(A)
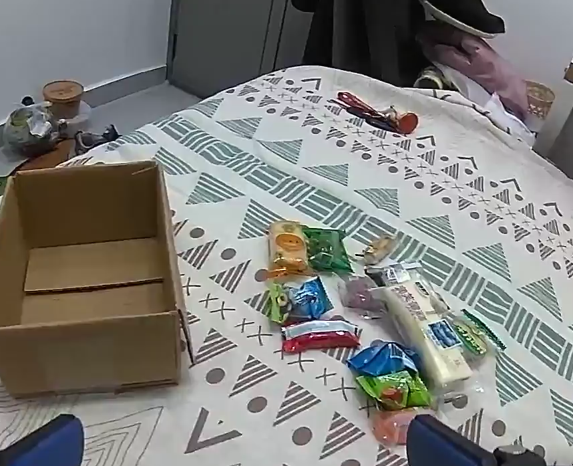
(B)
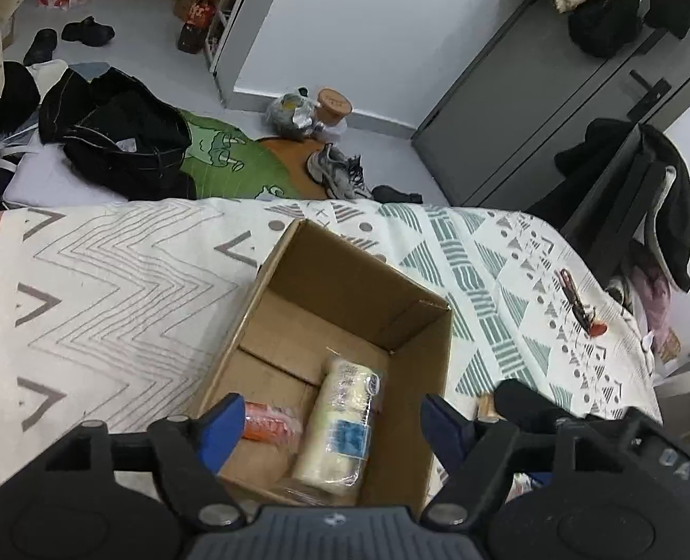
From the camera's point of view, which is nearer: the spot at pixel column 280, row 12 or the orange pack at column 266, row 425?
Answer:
The orange pack at column 266, row 425.
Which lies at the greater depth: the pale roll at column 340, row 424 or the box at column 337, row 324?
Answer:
The box.
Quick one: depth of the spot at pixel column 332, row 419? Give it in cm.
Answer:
28 cm.
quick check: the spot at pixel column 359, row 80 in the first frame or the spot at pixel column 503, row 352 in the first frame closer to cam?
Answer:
The spot at pixel column 503, row 352 in the first frame.
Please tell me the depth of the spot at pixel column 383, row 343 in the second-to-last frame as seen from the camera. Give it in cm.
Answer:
43 cm.
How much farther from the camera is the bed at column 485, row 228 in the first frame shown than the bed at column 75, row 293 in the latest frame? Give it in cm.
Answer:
39 cm.
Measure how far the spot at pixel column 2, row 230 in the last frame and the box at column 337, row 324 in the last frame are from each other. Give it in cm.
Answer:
33 cm.
